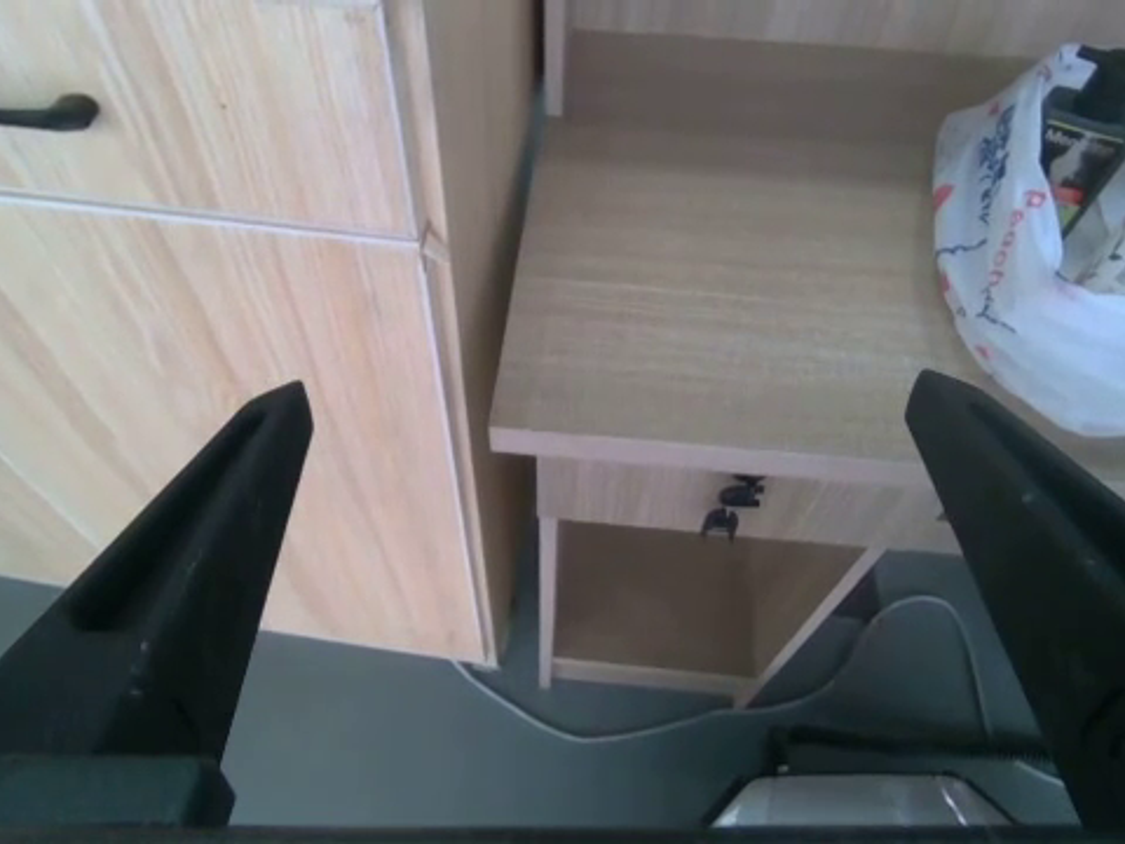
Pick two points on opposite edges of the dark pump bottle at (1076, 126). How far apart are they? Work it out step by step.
True size ~ 6.4 cm
Edges: (1044, 103), (1123, 159)
Size in the image = sqrt((1123 - 1044)**2 + (159 - 103)**2) = 97 px
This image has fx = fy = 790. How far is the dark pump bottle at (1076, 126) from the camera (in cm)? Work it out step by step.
Distance from the camera = focal length * true size / size in the image = 790 * 6.4 / 97 = 52.1 cm
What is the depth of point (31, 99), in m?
0.391
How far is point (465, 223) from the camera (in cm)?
48.4
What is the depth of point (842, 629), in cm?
116.9
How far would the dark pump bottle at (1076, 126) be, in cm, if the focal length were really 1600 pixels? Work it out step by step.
Distance from the camera = focal length * true size / size in the image = 1600 * 6.4 / 97 = 105.6 cm
